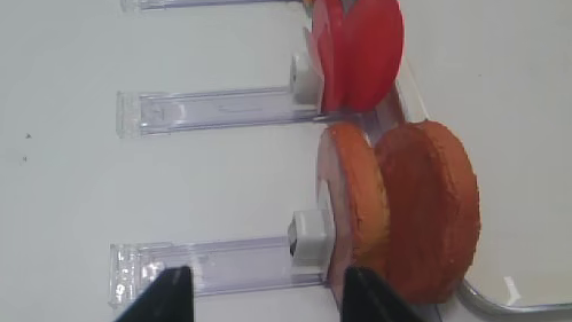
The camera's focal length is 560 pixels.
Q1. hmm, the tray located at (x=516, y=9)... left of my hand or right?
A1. right

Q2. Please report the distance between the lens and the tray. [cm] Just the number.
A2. 48.2

